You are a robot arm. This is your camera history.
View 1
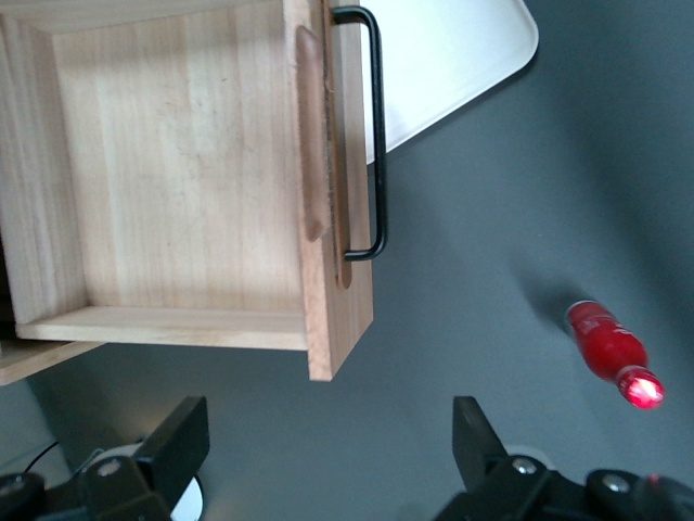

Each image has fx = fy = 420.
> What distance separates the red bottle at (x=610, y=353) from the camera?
about 38 cm
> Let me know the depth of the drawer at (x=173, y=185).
about 39 cm
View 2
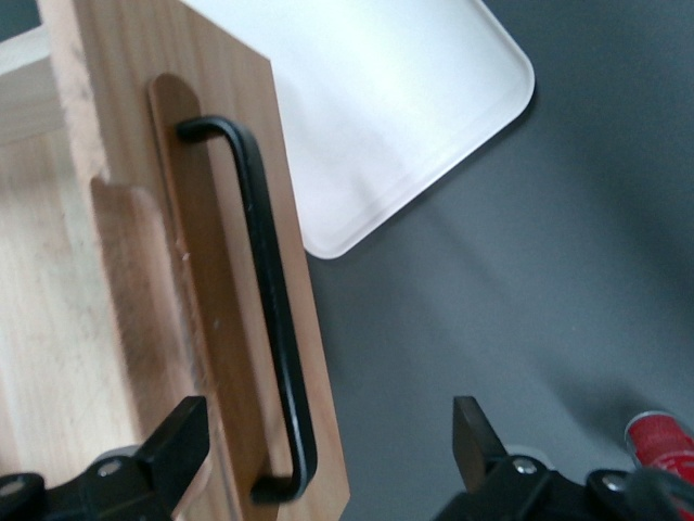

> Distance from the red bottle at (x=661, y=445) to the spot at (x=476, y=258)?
about 21 cm
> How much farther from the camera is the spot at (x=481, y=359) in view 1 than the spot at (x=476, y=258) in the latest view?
15 cm
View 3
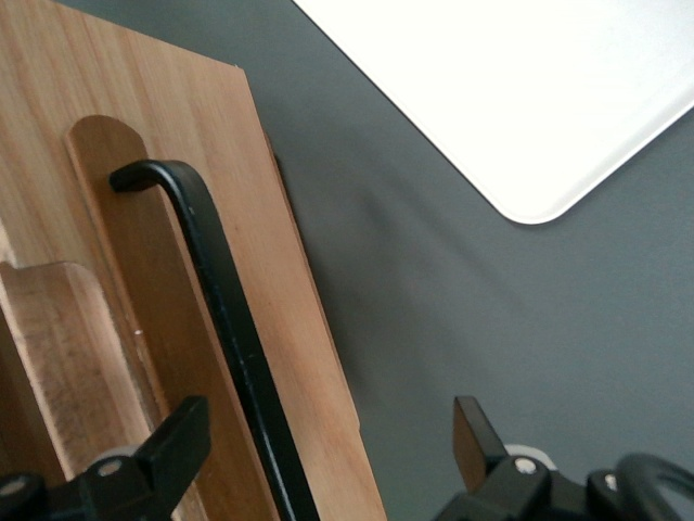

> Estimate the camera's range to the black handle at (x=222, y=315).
about 15 cm
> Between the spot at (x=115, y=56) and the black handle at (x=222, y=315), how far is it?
about 13 cm
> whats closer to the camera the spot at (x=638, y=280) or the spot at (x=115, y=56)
the spot at (x=115, y=56)
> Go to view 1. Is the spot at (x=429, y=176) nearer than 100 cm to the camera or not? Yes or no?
yes
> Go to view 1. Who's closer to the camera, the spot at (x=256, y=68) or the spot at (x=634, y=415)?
the spot at (x=256, y=68)
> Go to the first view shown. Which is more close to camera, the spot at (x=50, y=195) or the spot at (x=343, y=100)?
the spot at (x=343, y=100)
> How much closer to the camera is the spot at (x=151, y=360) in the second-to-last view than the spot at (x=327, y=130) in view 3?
25 cm
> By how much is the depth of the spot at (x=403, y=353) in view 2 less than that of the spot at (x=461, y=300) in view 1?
11 cm
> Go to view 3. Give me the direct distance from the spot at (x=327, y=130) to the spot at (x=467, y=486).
about 35 cm
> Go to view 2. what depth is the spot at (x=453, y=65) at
about 38 cm
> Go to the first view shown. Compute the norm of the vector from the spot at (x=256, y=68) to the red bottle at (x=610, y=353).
about 41 cm
